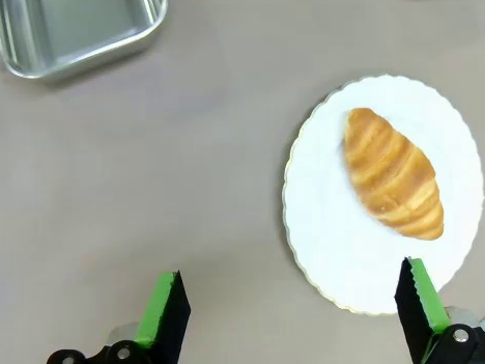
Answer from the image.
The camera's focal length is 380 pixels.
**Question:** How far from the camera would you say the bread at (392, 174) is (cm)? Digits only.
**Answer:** 29.8

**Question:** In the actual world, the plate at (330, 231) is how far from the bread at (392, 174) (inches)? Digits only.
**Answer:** 2.8

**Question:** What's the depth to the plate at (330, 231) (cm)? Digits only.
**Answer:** 31.8

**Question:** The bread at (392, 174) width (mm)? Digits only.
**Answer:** 71

